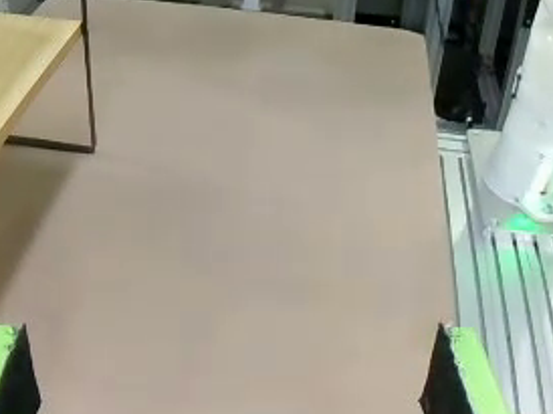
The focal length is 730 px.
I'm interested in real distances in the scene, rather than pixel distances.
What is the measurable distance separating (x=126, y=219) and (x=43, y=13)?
504 millimetres

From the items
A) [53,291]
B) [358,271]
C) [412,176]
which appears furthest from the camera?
[412,176]

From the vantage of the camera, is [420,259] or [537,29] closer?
[420,259]

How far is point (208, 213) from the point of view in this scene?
2.420ft

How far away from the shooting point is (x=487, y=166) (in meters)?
1.029

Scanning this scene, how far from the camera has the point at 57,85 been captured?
35.41 inches

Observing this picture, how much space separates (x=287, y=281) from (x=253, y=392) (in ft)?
0.423

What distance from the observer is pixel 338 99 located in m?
0.922

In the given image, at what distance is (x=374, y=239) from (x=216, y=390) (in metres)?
0.240

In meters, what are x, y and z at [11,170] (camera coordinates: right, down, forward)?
(-0.288, -0.036, 0.760)

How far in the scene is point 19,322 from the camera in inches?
23.72

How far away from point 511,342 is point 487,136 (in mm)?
408

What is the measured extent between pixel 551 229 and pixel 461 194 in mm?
141

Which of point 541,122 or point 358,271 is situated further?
point 541,122

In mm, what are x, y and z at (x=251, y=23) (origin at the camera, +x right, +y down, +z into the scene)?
(-36, -275, 1075)

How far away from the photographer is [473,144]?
3.650ft

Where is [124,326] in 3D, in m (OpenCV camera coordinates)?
(-0.129, 0.104, 0.614)

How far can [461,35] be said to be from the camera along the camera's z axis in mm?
2587

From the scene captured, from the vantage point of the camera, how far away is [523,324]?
0.841 m

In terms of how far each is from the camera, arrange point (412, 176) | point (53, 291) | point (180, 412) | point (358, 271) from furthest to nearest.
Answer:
point (412, 176)
point (358, 271)
point (53, 291)
point (180, 412)

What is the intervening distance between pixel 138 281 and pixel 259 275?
11.1cm

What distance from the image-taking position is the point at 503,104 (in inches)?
90.72

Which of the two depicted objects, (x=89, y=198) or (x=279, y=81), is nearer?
(x=89, y=198)
